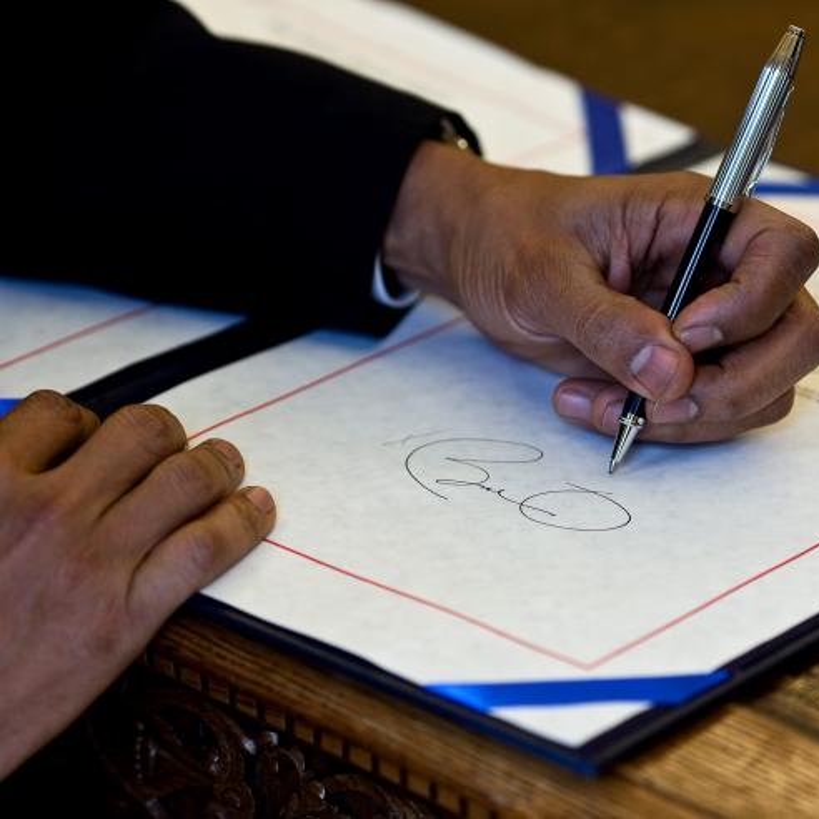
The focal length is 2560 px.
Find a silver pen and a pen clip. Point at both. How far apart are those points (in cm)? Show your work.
Silver pen: pixel (724, 202), depth ≈ 76.8 cm
Pen clip: pixel (764, 152), depth ≈ 77.1 cm
Gap in the image plane ≈ 2.0 cm
Depth gap = 77.1 - 76.8 = 0.3 cm
Distance = sqrt(gap in the image plane^2 + depth gap^2) = sqrt(2.0^2 + 0.3^2) = 2.0 cm
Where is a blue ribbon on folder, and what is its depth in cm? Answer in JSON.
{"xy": [583, 691], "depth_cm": 64.6}
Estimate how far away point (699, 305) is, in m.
0.757
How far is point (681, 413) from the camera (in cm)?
75.9
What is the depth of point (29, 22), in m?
0.876
